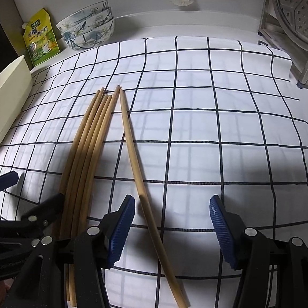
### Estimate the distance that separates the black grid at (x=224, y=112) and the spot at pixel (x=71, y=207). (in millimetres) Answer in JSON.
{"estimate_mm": 180}

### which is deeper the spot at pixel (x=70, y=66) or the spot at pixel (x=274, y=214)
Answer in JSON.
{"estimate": "spot at pixel (x=70, y=66)"}

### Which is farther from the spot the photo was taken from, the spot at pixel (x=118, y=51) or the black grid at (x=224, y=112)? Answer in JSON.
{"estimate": "spot at pixel (x=118, y=51)"}

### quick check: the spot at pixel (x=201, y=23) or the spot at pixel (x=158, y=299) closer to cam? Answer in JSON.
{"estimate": "spot at pixel (x=158, y=299)"}

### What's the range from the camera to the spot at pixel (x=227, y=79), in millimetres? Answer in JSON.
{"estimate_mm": 181}

